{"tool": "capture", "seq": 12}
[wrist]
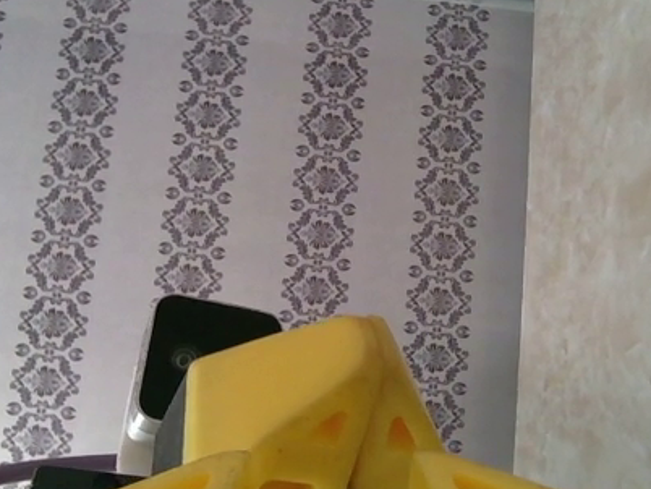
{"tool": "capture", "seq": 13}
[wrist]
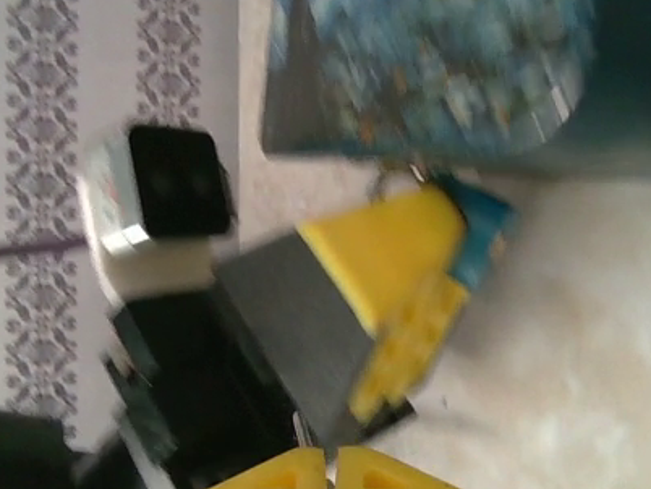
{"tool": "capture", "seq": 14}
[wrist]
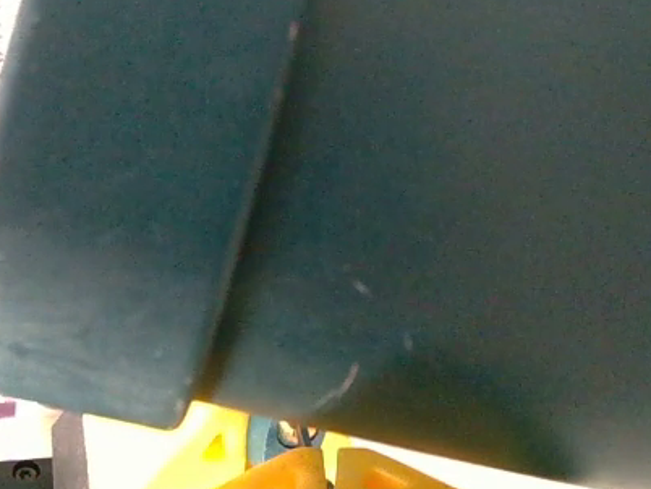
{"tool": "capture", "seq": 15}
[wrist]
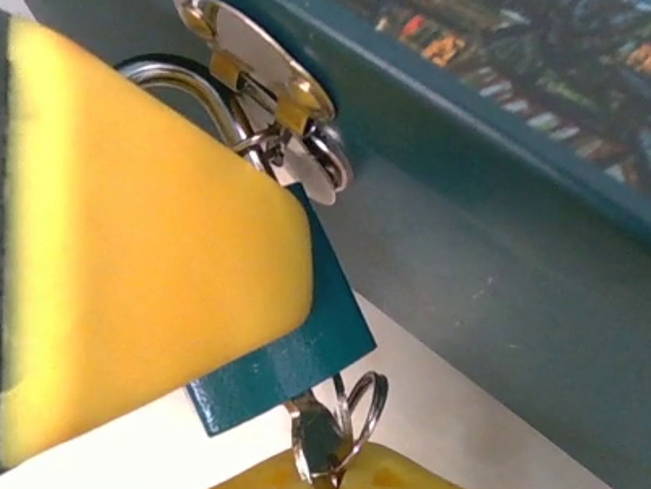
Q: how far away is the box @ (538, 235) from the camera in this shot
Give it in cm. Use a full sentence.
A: The camera sees the box @ (538, 235) at a depth of 6.9 cm.
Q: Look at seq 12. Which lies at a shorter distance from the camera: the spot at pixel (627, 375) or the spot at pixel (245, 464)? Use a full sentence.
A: In the comparison between the spot at pixel (627, 375) and the spot at pixel (245, 464), the closer to the camera is the spot at pixel (245, 464).
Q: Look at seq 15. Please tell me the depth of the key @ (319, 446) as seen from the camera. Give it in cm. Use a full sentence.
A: Seen from the camera, the key @ (319, 446) lies at a depth of 8.2 cm.
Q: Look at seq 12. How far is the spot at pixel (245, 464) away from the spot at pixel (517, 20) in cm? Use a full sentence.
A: The segment joining the spot at pixel (245, 464) and the spot at pixel (517, 20) has a length of 71.9 cm.
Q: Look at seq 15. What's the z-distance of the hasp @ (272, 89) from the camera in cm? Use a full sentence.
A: The hasp @ (272, 89) is at a depth of 7.5 cm.
